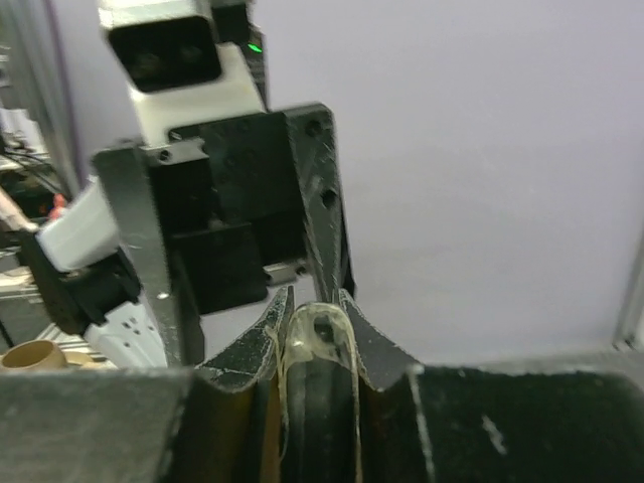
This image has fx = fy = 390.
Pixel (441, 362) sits 80.5 centimetres from the camera.
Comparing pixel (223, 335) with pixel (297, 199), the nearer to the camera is pixel (297, 199).
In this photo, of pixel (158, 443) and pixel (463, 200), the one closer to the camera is pixel (158, 443).
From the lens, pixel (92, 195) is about 35.6 centimetres away.
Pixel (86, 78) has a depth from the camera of 58.0 centimetres.
